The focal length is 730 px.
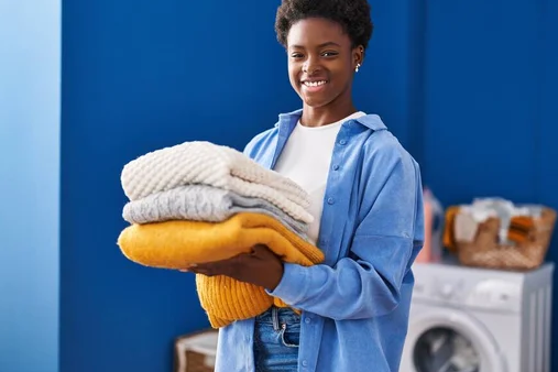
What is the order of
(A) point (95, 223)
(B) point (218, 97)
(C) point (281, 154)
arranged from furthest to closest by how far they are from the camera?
(B) point (218, 97) > (A) point (95, 223) > (C) point (281, 154)

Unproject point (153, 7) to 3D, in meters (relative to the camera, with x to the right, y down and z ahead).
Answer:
(-0.43, -0.61, 2.48)

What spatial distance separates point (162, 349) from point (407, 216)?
5.41 feet

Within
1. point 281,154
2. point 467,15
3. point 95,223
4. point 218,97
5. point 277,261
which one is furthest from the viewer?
point 467,15

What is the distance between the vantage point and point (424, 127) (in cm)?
341

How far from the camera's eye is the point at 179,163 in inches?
41.6

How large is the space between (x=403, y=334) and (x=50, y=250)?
1334mm

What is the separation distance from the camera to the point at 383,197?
1139mm

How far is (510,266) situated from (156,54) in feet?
5.01

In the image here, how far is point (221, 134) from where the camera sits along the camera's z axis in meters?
2.78

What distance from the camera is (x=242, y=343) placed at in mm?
1226

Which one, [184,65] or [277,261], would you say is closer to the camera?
[277,261]

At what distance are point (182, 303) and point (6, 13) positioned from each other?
1.16 metres

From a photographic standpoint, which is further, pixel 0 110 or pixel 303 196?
pixel 0 110

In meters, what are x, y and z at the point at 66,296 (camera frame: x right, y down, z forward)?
(-0.65, 0.34, 2.22)

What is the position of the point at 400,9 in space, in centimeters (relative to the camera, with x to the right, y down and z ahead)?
(56, -82, 338)

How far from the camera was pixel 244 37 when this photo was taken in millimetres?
2868

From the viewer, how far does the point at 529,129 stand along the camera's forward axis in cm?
307

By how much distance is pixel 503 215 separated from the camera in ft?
9.12

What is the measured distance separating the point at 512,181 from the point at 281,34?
2.10m

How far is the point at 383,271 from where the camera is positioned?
112cm

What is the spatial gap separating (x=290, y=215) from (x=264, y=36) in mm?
1946

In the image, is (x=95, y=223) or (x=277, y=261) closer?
(x=277, y=261)
